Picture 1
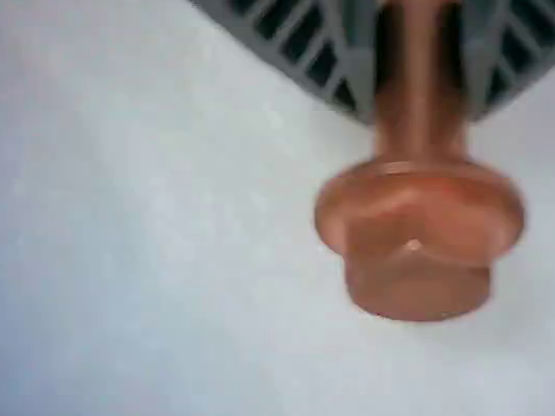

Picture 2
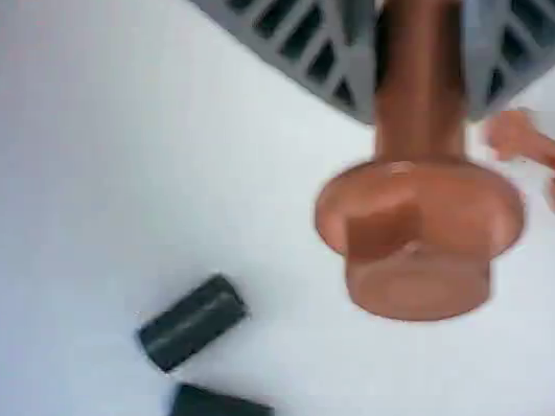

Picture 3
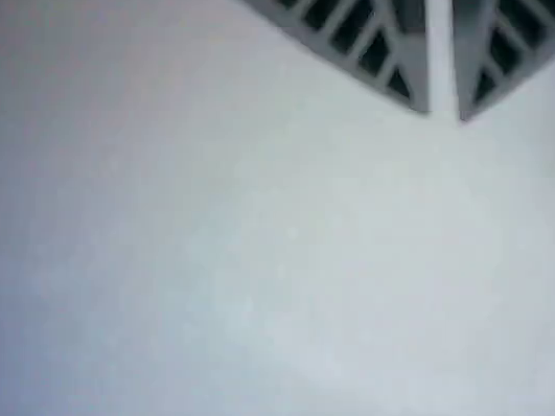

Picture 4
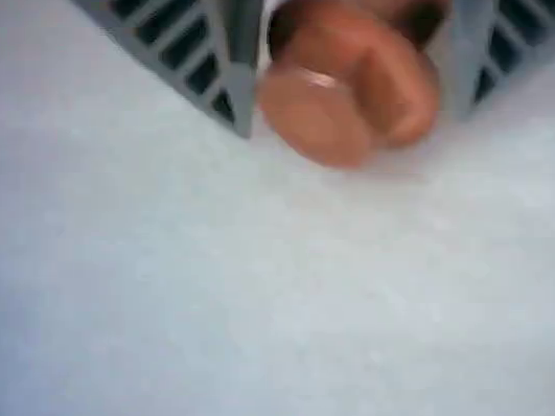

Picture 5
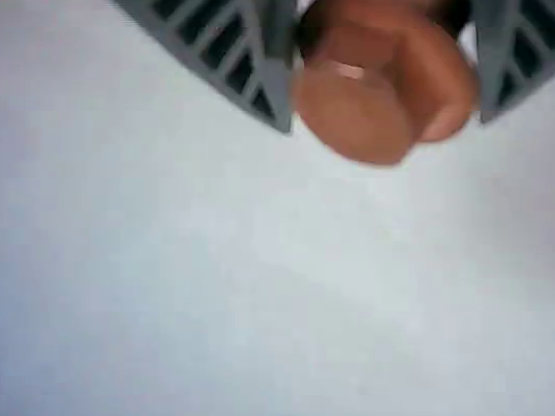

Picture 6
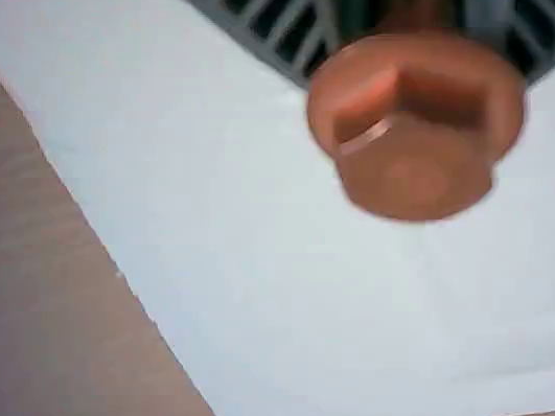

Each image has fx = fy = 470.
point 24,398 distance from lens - 8.9 inches
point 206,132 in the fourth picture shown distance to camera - 4.9 inches
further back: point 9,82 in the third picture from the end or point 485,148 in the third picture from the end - point 485,148 in the third picture from the end
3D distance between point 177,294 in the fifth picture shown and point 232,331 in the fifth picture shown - 1.1 inches
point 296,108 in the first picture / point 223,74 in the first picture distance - 0.9 inches
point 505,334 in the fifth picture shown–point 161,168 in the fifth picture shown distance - 6.3 inches
